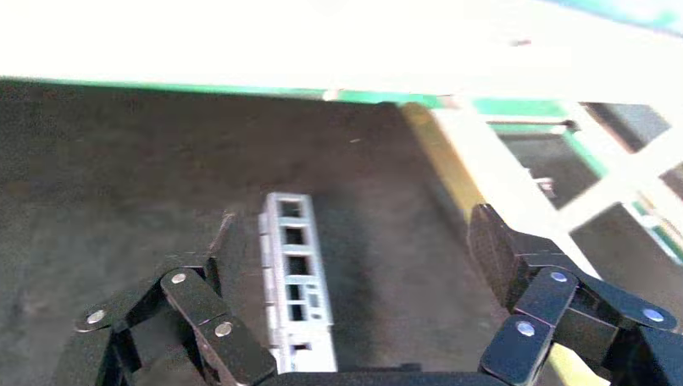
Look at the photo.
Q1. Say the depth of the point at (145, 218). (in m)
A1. The camera is 0.243 metres from the point at (145, 218).

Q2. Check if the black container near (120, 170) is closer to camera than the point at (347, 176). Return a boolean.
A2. True

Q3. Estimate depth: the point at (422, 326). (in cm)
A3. Estimated at 25.4 centimetres.

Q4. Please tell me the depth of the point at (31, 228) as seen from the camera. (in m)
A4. Around 0.214 metres.

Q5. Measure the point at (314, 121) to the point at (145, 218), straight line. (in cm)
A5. It comes to 17.2 centimetres.

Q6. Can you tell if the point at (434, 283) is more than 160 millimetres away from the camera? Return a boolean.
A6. True

